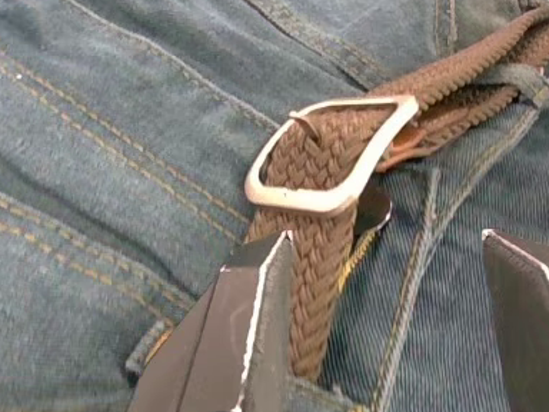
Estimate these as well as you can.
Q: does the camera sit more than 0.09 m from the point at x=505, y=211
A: Yes.
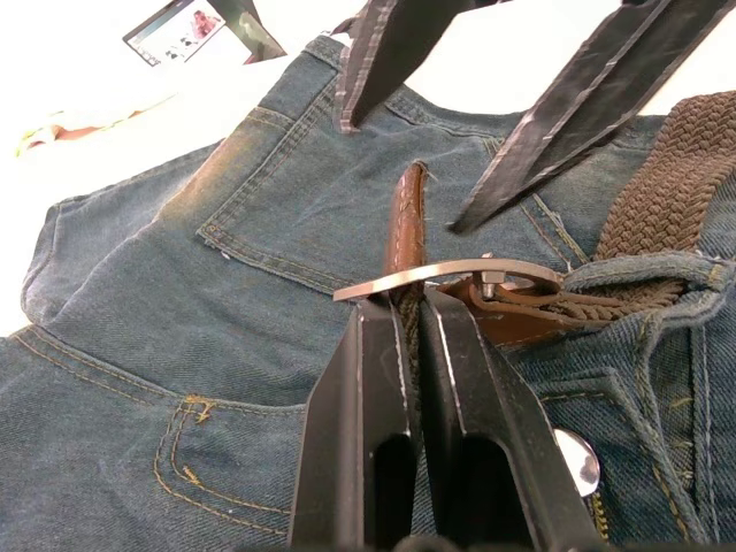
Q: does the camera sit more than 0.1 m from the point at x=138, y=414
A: Yes.
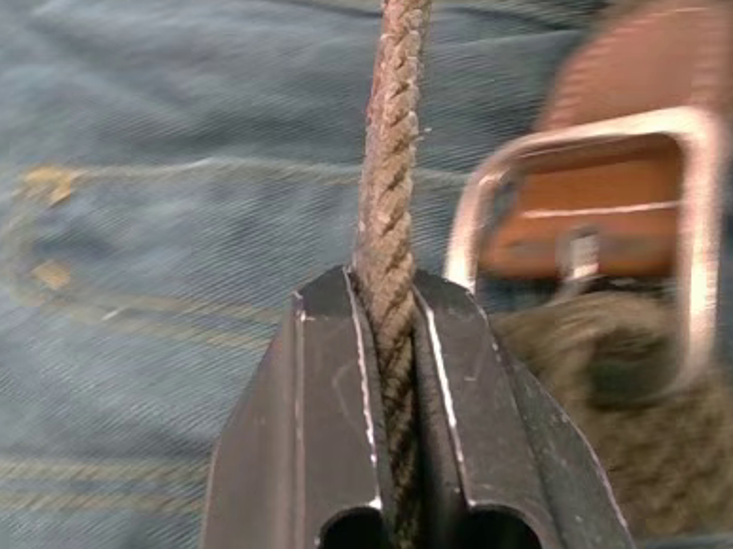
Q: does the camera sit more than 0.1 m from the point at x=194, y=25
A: Yes.
